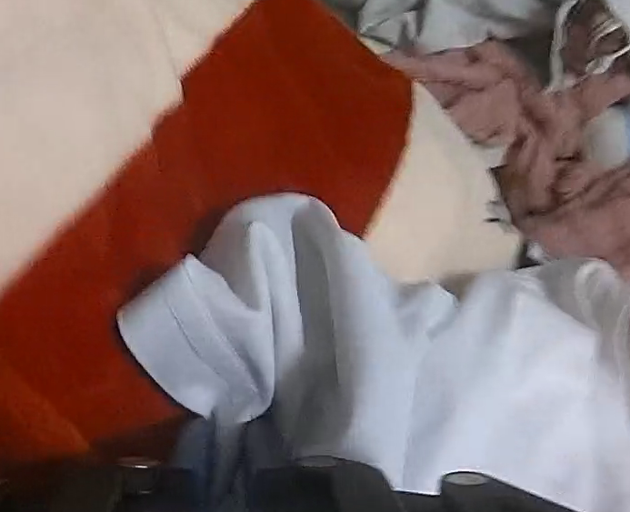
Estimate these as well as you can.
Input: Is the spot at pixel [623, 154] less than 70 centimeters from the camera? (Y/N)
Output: N
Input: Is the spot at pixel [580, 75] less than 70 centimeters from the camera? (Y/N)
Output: N
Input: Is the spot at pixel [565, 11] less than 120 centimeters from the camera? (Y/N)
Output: Y
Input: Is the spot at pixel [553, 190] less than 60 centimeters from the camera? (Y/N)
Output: N
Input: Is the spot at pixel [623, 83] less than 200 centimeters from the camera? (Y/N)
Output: Y
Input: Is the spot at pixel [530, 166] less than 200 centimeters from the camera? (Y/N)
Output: Y
